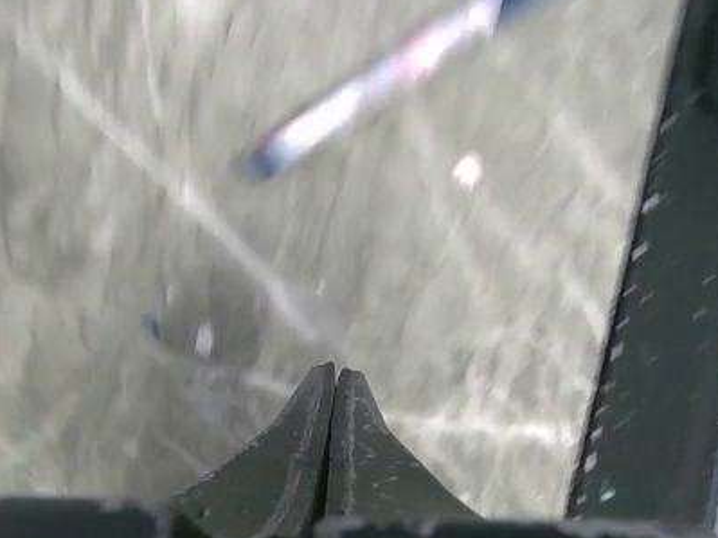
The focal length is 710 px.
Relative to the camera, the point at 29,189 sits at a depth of 18.4 cm.
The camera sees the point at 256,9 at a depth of 22.1 cm.
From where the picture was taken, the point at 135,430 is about 18.3 cm away.
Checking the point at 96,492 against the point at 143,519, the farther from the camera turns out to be the point at 96,492.
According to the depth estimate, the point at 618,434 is 24.6 cm from the camera.
